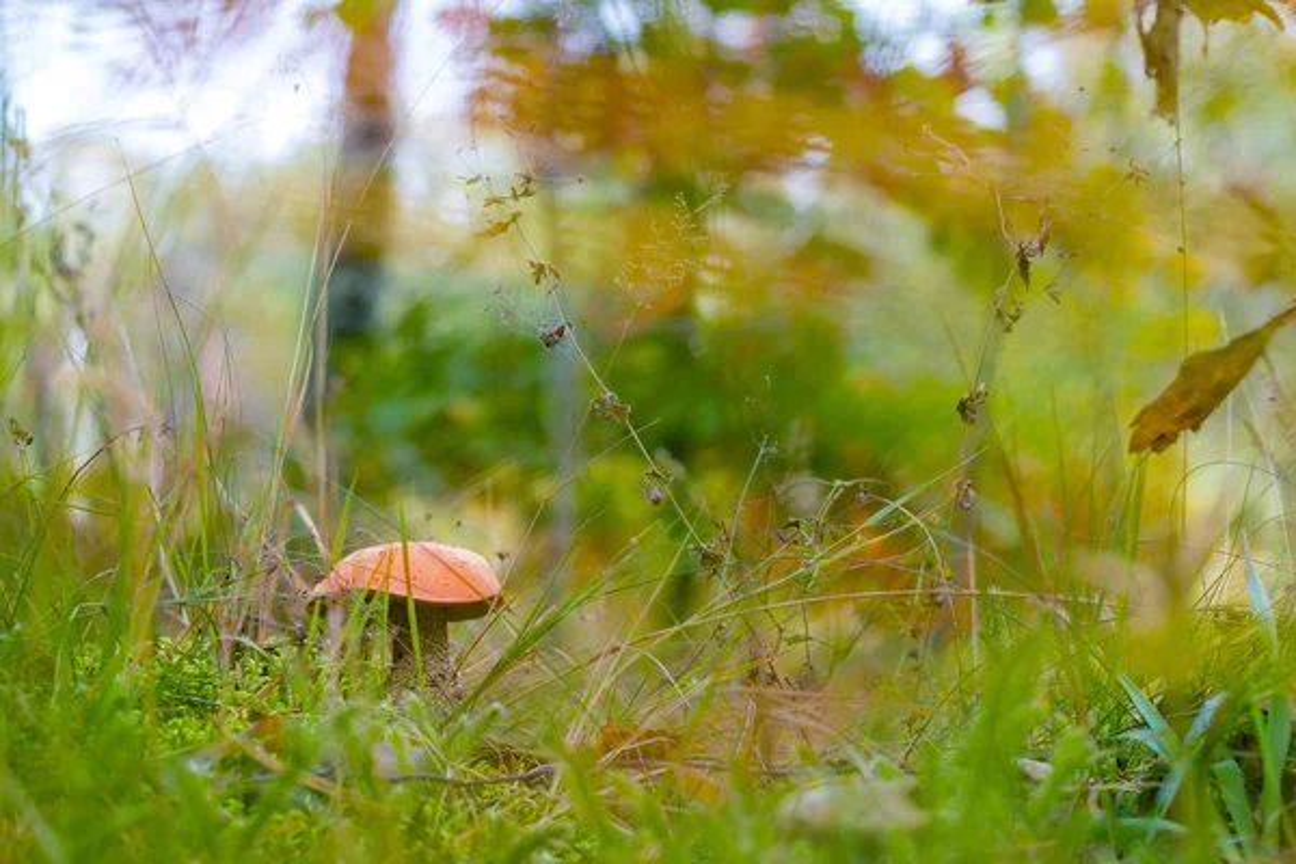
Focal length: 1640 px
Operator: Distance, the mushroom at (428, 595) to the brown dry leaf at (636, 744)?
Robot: 24.4 cm
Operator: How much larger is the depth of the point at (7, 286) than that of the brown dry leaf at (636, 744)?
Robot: 21.4 cm
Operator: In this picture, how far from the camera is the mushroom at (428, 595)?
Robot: 96.1 cm
